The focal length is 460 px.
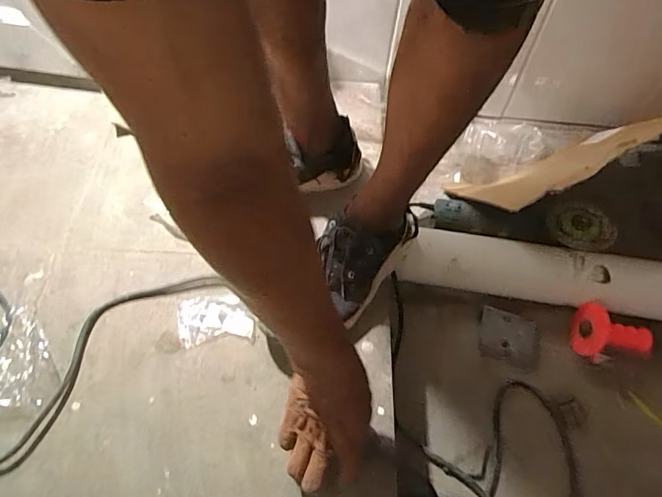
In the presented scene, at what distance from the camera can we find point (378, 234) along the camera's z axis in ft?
1.91

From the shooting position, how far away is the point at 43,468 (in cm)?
50.5

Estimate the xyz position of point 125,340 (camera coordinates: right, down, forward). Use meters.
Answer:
(-0.277, 0.124, 0.601)

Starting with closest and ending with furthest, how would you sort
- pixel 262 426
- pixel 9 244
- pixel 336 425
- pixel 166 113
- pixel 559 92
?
pixel 166 113, pixel 336 425, pixel 262 426, pixel 9 244, pixel 559 92

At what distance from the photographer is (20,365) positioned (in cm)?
56.8

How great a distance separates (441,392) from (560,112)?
2.118 ft

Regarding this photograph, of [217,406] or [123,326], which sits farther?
[123,326]

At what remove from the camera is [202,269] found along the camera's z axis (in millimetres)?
675

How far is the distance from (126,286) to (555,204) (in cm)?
69.1

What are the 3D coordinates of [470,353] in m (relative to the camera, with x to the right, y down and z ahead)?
(0.212, 0.161, 0.719)

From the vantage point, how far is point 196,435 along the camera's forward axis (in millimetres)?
537

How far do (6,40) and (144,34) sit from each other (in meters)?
0.94

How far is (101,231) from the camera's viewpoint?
0.72 metres

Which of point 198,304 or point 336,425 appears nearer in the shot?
point 336,425

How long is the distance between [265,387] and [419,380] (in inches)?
9.51

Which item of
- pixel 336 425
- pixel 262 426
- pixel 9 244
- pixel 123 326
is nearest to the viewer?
pixel 336 425

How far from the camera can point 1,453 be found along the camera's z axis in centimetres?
50.0

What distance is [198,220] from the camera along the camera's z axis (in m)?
0.29

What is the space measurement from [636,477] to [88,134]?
102.1 cm

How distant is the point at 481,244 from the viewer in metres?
0.74

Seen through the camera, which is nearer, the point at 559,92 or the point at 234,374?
the point at 234,374

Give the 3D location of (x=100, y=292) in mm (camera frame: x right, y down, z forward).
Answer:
(-333, 64, 646)

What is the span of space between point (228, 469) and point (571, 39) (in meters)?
0.97
